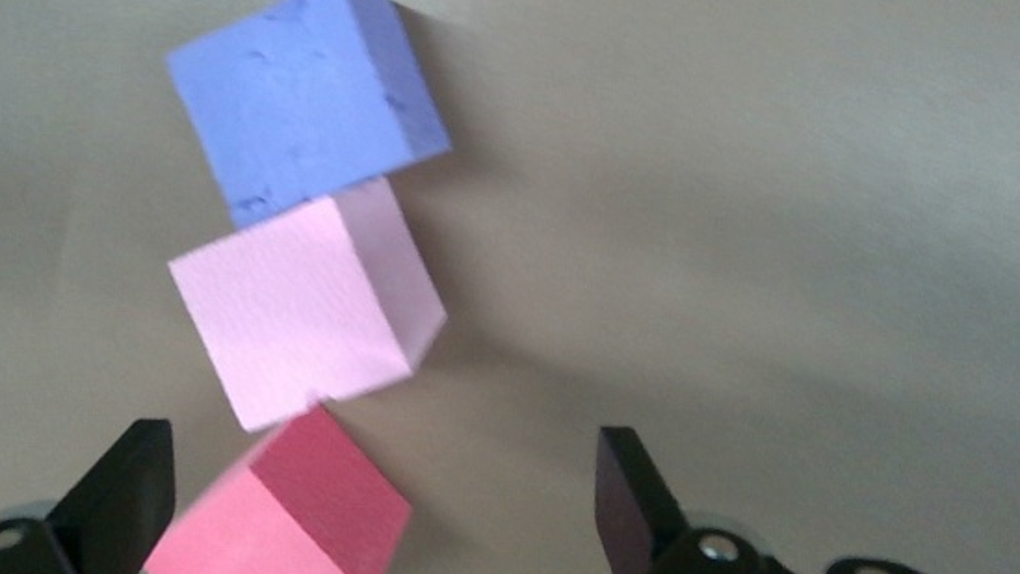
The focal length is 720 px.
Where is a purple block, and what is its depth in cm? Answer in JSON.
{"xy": [305, 101], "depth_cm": 21.3}
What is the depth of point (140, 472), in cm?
13.5
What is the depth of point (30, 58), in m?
0.294
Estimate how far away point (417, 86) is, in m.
0.249
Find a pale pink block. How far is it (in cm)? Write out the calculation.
Position in the image: (305, 311)
Opposite edges: (276, 217), (353, 396)
Apparent size = sqrt((353 - 276)^2 + (396 - 217)^2) = 195 px
Actual size: about 6.0 cm
Depth = focal length * actual size / apparent size = 720 * 6.0 / 195 = 22.2 cm
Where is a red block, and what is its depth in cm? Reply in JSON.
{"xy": [277, 535], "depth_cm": 23.7}
